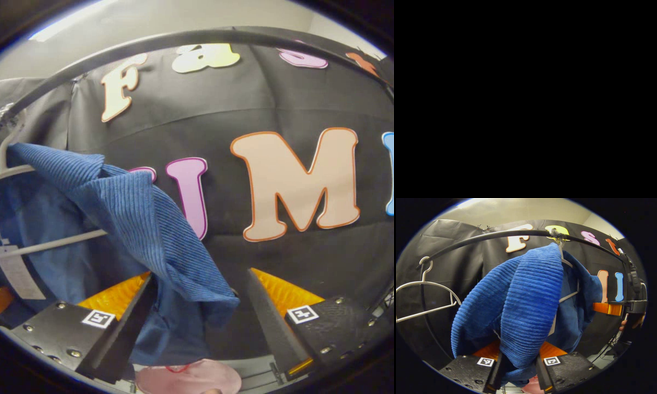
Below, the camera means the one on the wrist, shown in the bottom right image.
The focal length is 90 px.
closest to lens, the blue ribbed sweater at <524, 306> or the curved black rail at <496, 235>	The blue ribbed sweater
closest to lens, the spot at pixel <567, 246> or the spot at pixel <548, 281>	The spot at pixel <548, 281>
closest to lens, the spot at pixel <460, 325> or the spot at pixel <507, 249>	The spot at pixel <460, 325>
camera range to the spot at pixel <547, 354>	0.07 m
